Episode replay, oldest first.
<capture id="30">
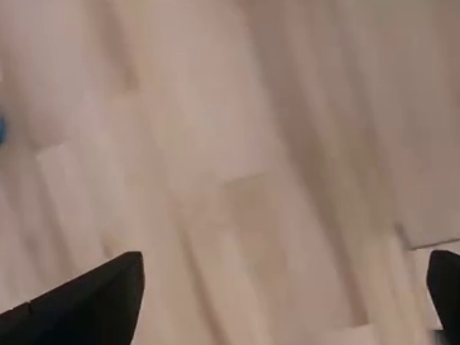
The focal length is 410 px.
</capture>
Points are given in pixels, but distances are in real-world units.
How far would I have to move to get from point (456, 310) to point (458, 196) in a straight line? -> approx. 20.2 cm
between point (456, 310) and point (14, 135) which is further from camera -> point (14, 135)
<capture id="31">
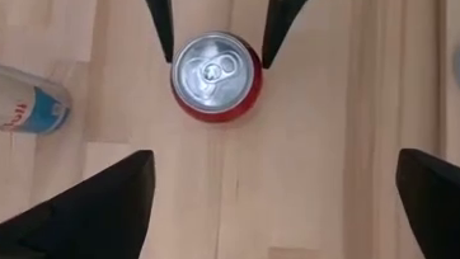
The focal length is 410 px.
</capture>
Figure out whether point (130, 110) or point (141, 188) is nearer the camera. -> point (141, 188)
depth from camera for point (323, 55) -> approx. 38.7 cm
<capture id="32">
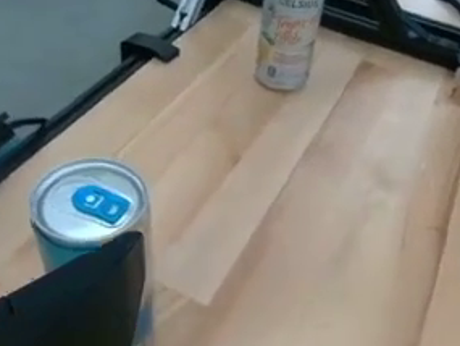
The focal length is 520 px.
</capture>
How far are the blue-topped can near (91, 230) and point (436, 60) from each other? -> approx. 49.9 cm
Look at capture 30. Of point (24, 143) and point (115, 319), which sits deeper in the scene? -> point (24, 143)
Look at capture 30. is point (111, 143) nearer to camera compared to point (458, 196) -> no
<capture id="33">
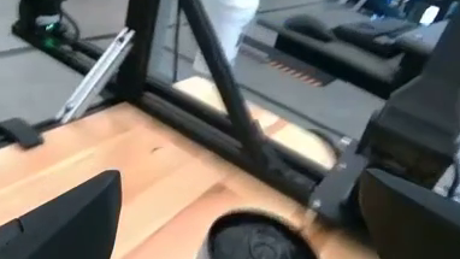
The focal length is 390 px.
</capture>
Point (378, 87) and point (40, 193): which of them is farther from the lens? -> point (378, 87)
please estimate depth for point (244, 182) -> approx. 48.2 cm
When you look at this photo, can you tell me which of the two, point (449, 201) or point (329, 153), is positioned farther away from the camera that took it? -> point (329, 153)
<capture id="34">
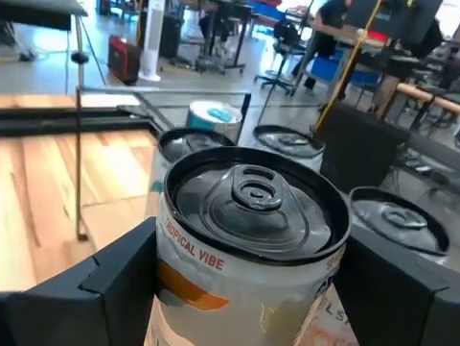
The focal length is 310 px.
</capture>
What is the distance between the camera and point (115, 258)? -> approx. 7.0 cm
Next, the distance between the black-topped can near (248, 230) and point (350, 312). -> approx. 3.9 cm
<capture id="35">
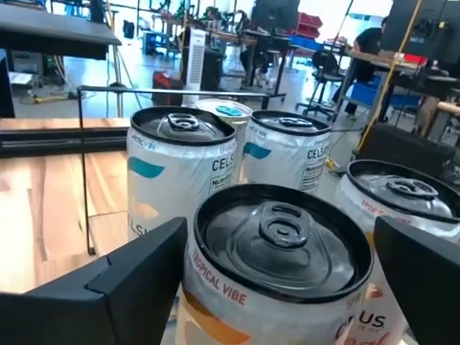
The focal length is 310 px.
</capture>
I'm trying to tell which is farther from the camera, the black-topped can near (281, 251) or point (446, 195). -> point (446, 195)
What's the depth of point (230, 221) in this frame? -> approx. 9.9 cm
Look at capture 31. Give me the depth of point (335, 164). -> approx. 38.2 cm
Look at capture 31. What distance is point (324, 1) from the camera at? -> approx. 38.9 cm
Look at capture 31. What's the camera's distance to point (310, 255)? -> approx. 38.1 cm
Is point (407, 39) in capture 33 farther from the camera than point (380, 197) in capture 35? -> yes
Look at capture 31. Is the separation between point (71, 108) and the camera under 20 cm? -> no
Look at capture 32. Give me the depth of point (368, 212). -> approx. 42.8 cm
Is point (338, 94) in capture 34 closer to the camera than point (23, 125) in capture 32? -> no
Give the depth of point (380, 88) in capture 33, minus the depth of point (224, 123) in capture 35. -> 65.3 cm
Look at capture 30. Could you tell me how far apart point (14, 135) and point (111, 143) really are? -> approx. 11.3 cm
